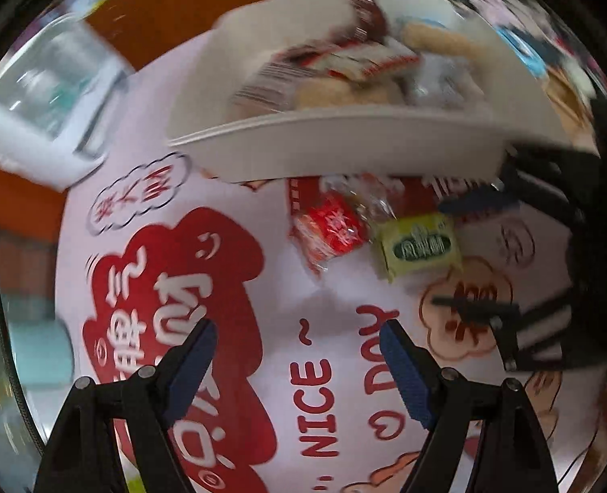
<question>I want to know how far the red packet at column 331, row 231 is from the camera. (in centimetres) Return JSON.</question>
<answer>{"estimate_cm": 16.6}</answer>
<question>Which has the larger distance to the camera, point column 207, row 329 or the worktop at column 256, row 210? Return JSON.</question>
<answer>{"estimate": "worktop at column 256, row 210"}</answer>
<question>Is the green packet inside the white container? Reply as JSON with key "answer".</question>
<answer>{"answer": "no"}</answer>
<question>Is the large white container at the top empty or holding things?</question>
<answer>It is holding several wrapped items.</answer>
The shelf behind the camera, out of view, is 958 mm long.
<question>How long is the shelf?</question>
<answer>The shelf is 958 mm long.</answer>
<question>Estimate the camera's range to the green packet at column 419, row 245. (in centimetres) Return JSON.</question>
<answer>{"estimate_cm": 16.5}</answer>
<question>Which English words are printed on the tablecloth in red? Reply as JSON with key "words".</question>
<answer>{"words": "NICE DAY"}</answer>
